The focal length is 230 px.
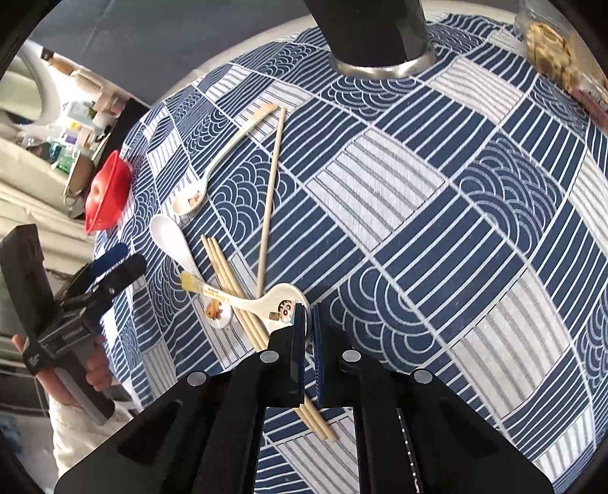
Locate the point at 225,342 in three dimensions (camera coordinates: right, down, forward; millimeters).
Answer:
(-66, 76, 178)

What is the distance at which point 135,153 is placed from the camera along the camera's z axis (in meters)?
0.384

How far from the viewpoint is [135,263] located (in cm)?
15.2

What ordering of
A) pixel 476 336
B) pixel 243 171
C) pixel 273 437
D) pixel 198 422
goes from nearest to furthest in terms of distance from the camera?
pixel 198 422
pixel 476 336
pixel 273 437
pixel 243 171

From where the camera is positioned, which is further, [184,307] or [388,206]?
[184,307]

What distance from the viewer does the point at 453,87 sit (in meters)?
0.132

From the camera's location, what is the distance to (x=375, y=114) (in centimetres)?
16.0

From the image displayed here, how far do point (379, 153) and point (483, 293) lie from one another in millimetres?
118

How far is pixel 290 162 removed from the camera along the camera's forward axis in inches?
7.30

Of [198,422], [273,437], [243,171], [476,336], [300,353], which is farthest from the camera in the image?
[243,171]

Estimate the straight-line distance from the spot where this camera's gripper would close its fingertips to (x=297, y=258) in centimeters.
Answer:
4.8

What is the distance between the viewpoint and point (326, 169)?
16.9 centimetres

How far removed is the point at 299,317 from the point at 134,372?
31.9cm

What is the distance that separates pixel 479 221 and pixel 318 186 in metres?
0.116

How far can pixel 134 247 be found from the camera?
10.90 inches

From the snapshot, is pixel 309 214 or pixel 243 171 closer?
pixel 309 214

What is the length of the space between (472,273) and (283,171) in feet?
0.523

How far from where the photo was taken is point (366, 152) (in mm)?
157

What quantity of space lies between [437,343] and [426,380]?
7.0 cm

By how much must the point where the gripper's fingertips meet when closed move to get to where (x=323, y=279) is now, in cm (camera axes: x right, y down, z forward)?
(1.2, -1.9, 2.4)

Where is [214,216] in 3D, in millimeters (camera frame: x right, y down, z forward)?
(-86, -35, 213)

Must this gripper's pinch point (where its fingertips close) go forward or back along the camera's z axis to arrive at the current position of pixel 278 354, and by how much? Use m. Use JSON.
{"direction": "back", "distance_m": 0.050}

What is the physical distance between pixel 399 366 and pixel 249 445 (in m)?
0.110

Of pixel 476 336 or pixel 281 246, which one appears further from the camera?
pixel 281 246

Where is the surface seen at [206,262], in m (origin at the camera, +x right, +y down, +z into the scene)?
(-0.090, 0.009, 0.204)

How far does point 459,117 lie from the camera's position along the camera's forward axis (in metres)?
0.128

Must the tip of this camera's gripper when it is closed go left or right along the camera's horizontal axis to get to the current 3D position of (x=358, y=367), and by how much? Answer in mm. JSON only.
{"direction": "right", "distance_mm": 17}
